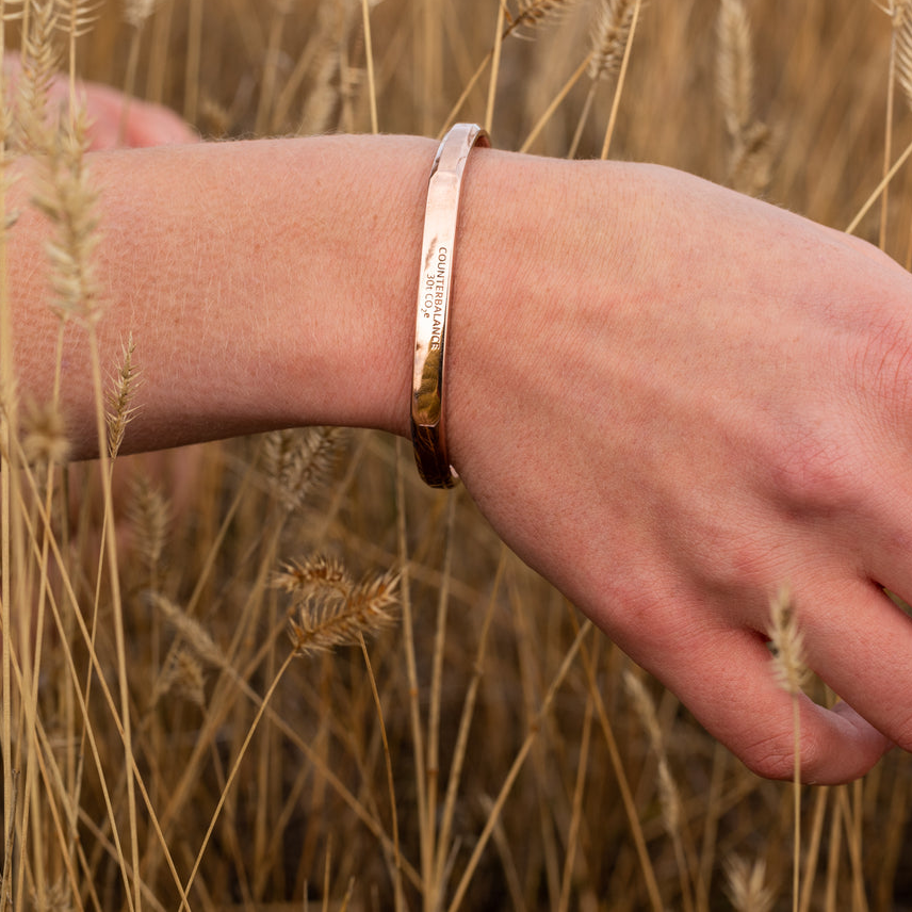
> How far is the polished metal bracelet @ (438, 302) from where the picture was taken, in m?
~0.234 metres
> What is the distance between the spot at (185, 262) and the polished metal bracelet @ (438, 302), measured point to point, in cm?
~4.5 centimetres
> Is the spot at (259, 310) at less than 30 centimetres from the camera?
Yes
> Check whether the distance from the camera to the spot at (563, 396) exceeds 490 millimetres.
No
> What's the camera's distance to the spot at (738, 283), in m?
~0.229 metres
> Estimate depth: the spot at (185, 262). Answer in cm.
~23.8 centimetres
